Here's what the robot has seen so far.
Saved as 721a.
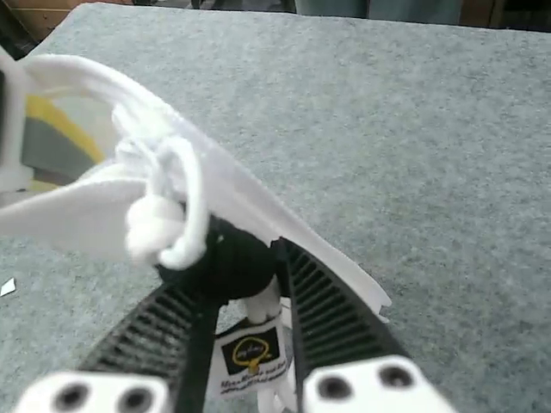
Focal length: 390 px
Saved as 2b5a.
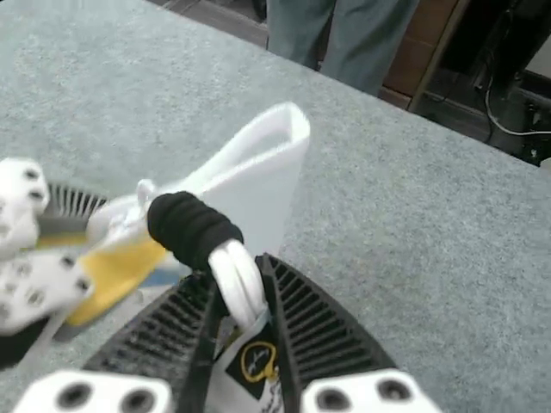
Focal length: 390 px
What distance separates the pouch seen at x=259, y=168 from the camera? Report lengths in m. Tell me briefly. Roughly 0.168 m.
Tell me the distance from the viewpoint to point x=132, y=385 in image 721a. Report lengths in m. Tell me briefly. Maybe 0.075 m.
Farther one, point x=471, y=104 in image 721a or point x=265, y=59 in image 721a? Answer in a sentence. That would be point x=265, y=59 in image 721a.
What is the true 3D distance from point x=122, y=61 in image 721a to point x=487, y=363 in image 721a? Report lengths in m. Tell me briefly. Around 0.554 m, point to point.
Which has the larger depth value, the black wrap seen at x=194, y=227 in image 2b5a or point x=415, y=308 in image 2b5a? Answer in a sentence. It's point x=415, y=308 in image 2b5a.
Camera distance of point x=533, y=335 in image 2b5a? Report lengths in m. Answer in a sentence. It's about 0.351 m away.
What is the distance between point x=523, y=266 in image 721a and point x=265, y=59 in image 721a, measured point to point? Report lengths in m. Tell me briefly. Around 0.348 m, point to point.
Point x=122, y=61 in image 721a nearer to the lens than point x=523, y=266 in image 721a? No
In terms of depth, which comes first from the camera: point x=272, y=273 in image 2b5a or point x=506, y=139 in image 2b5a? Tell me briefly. Point x=272, y=273 in image 2b5a, I think.
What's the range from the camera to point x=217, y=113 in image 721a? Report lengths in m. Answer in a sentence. It's 0.436 m away.
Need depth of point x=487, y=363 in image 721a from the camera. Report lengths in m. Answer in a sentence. I'd say 0.233 m.
